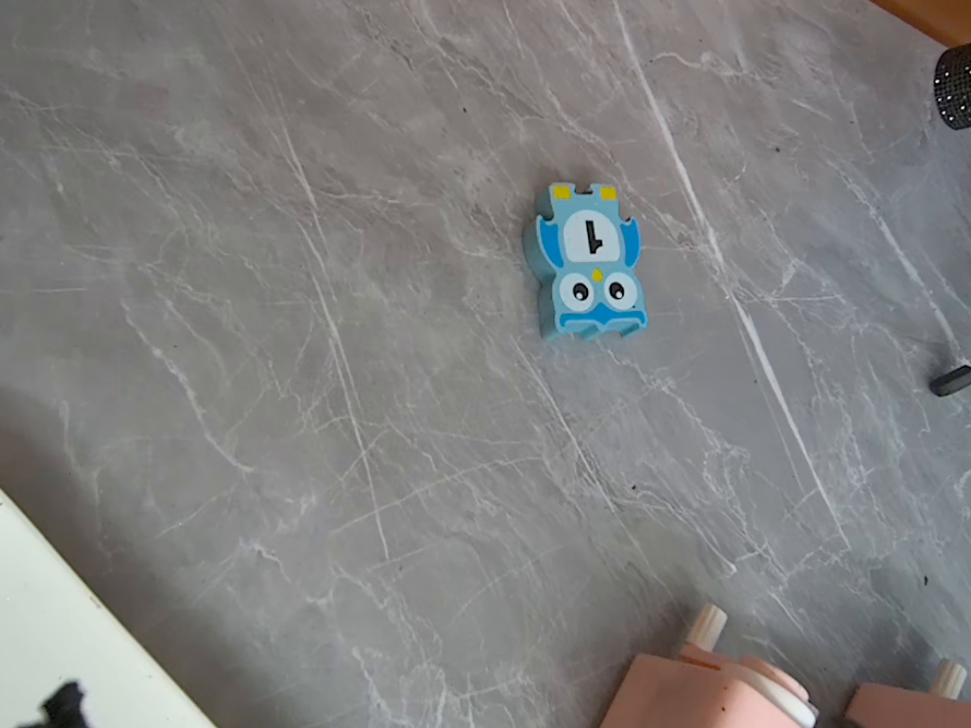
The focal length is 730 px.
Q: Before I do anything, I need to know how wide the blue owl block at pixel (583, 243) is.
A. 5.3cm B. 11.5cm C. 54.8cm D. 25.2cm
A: A.
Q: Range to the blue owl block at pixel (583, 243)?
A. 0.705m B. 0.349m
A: B.
